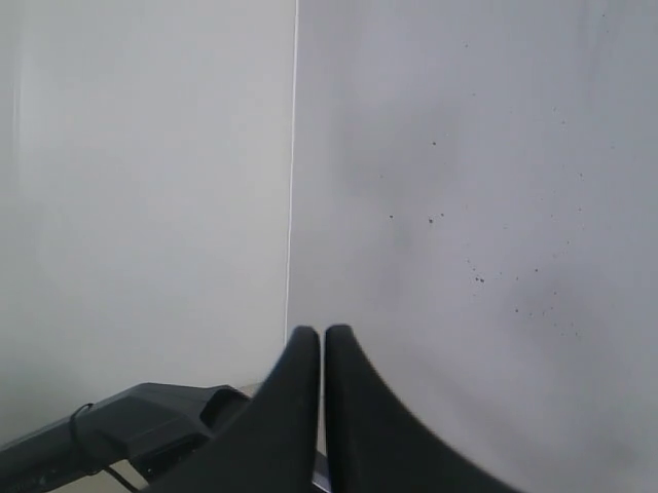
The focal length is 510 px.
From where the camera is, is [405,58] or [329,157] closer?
[405,58]

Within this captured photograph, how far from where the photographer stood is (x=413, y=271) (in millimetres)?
954

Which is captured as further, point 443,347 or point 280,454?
point 443,347

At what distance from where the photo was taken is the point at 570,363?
0.74m

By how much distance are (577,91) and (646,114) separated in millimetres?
101

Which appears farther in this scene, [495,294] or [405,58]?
[405,58]

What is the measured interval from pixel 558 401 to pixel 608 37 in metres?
0.53

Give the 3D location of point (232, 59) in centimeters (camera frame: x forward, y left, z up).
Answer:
(111.8, 20.5, 36.5)

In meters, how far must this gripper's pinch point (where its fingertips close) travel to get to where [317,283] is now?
1.04

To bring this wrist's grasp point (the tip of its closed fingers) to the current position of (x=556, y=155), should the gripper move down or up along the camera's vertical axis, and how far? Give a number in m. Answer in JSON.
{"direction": "up", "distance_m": 0.136}

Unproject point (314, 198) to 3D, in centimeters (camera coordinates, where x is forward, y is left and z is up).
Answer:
(117.3, 2.9, 6.1)

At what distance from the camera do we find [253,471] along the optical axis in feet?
0.21

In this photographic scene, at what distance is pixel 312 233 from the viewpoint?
3.859ft

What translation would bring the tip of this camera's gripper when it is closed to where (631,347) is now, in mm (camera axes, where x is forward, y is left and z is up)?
(560, -407, -132)

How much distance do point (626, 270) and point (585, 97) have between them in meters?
0.25

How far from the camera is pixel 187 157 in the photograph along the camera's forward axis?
3.494ft

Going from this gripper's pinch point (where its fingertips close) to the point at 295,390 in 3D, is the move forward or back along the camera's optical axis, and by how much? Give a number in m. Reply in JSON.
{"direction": "back", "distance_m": 0.033}

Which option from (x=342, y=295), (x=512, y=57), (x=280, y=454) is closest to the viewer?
(x=280, y=454)

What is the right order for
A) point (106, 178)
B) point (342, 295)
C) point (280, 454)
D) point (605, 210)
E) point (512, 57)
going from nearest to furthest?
point (280, 454) < point (605, 210) < point (512, 57) < point (106, 178) < point (342, 295)

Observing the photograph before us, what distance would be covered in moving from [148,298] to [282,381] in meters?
1.01

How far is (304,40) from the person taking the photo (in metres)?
1.20

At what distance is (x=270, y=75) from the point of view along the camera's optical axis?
1.18 m

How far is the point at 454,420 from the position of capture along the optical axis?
881 mm

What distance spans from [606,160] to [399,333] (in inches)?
18.46

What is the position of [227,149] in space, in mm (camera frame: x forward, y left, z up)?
(1123, 218, 167)

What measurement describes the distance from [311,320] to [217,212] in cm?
32.8

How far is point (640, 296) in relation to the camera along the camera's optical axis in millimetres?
675
